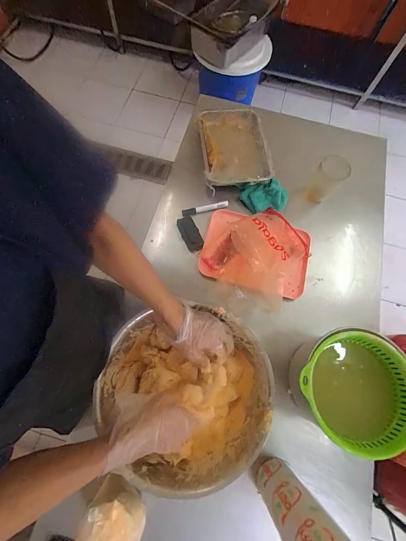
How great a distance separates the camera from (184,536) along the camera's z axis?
0.551 metres

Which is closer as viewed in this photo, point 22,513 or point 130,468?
point 22,513

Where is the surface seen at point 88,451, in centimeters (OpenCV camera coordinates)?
(-16.3, 25.7, 35.3)

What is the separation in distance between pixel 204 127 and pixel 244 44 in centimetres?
123.8

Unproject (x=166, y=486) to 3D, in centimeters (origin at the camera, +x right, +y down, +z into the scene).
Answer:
(-6.6, 39.1, 44.9)

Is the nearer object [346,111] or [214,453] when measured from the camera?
[214,453]

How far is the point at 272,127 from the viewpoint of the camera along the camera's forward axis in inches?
32.16

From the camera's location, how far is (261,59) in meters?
1.542

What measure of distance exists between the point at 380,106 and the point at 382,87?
0.557ft

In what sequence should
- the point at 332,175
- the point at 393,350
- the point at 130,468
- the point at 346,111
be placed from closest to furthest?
the point at 130,468 → the point at 393,350 → the point at 332,175 → the point at 346,111

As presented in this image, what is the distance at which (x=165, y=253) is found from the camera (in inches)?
28.90

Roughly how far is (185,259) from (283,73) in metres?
2.203

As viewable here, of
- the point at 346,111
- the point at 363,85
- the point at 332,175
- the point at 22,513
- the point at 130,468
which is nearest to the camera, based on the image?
the point at 22,513

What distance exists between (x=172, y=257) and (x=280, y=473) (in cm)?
56.5

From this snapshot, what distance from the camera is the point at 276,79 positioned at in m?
2.117

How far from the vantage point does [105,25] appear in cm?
198.8

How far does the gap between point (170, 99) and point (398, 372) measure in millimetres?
2270

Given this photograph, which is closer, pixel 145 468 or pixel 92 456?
pixel 92 456

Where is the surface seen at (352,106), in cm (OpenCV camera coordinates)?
(130.8, -143.4, 217.0)

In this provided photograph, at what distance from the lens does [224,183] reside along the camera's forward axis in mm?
747

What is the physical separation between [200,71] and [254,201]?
4.873ft

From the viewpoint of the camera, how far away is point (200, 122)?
0.867m

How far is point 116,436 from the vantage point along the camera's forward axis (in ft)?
1.222
